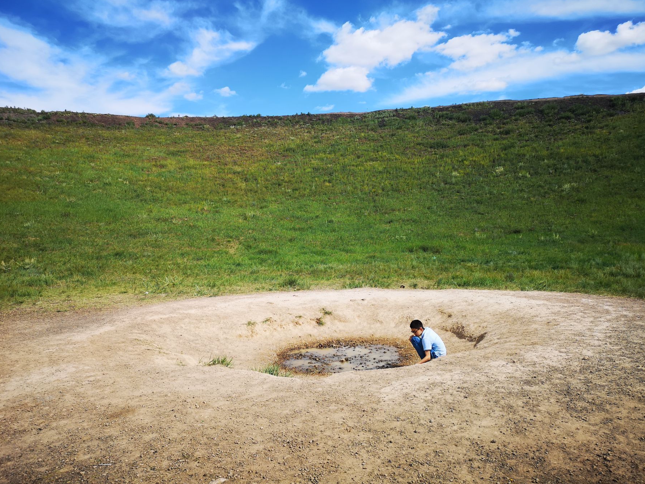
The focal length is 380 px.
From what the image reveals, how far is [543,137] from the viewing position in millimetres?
36866

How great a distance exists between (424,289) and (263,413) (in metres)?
10.4

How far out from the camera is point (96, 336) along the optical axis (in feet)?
28.7

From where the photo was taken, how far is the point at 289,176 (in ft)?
119

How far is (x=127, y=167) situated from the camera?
34328mm

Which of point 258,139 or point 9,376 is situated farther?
point 258,139

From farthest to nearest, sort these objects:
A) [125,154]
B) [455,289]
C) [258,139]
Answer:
[258,139], [125,154], [455,289]

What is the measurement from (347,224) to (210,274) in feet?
39.0

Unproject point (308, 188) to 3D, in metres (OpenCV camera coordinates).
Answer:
(-1.23, -4.72, 33.71)

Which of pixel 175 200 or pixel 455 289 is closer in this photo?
pixel 455 289

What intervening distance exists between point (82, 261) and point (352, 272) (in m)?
12.5

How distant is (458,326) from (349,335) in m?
3.11

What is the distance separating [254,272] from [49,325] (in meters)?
8.76

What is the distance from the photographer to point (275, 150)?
141 ft

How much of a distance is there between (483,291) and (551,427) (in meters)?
9.56

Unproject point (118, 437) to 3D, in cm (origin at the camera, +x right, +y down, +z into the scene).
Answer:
(-249, 238, 460)

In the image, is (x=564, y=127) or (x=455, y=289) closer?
(x=455, y=289)

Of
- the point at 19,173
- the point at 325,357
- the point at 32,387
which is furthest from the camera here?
the point at 19,173

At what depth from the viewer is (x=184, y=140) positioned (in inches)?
1764

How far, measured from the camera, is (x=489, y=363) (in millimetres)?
6573

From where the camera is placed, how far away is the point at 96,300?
12.9 meters

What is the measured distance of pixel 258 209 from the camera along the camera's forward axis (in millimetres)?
29568

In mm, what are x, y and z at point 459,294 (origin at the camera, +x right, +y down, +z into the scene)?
(4649, 1795, 12896)
